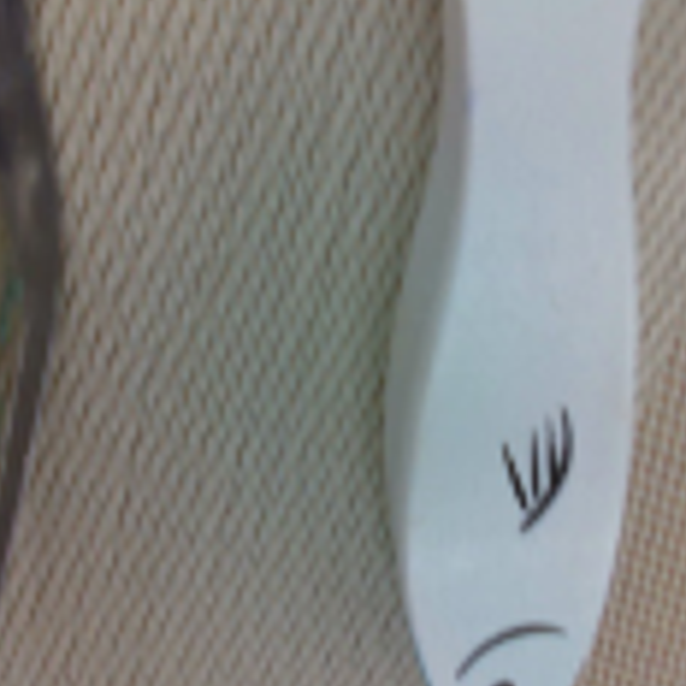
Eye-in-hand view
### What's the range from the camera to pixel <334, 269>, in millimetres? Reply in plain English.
The depth is 110 millimetres.

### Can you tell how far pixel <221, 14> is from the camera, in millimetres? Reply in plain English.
99 millimetres, roughly.

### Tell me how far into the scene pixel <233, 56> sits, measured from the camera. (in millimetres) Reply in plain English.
101 millimetres from the camera.

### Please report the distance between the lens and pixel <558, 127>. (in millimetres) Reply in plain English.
Maybe 99 millimetres.

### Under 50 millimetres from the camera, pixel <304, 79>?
No

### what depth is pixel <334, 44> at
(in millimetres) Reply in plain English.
Looks like 101 millimetres.

